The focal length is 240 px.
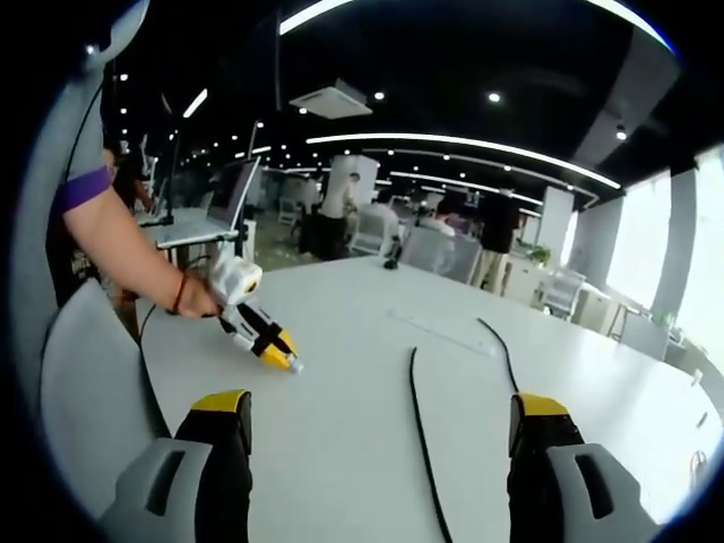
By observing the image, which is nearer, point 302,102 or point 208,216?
point 208,216

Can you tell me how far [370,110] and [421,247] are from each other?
2595 millimetres

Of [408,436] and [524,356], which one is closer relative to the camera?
[408,436]

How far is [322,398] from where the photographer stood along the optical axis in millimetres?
319

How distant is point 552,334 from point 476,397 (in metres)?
0.57

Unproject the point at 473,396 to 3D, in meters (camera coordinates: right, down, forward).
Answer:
(0.179, 0.206, 0.368)

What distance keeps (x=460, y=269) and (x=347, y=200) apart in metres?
2.81

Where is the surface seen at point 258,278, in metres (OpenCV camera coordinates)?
(-0.171, -0.004, 0.326)

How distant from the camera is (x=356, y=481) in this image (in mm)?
198

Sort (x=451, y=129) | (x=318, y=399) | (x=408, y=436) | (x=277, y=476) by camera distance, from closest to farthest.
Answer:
(x=277, y=476) < (x=408, y=436) < (x=318, y=399) < (x=451, y=129)

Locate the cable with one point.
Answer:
[417, 417]

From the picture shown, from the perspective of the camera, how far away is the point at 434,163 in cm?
502.1

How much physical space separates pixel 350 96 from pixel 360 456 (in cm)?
339.3

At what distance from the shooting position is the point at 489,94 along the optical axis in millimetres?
2045

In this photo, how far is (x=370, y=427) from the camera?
0.28 m

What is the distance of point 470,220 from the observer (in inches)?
127.63

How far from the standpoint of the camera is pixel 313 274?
2.814ft

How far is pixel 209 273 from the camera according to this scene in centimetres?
28.1
